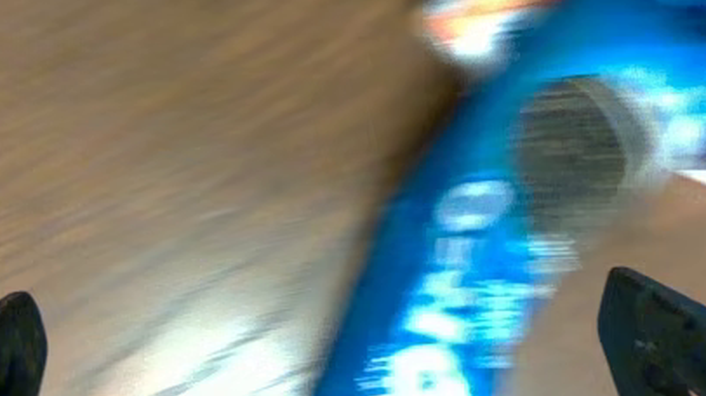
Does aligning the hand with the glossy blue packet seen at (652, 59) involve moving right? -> yes
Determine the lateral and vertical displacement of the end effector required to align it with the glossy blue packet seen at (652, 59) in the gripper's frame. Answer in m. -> right 0.089 meters / up 0.026 meters
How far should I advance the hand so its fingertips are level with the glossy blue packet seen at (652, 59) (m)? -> 0.068 meters
